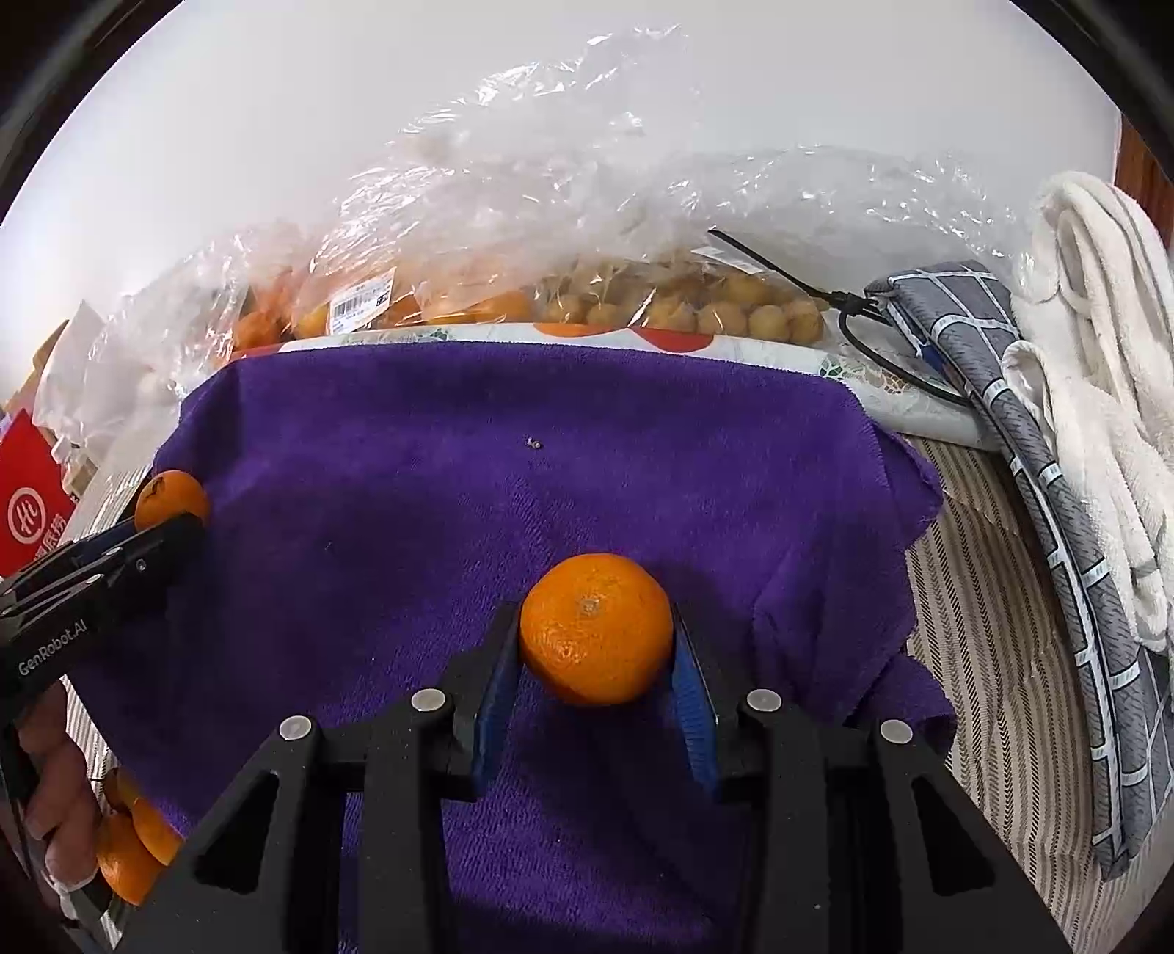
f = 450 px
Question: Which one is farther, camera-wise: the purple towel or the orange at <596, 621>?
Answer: the purple towel

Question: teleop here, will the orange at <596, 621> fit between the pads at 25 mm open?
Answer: no

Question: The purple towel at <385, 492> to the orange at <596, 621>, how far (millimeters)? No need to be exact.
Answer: approximately 116 mm

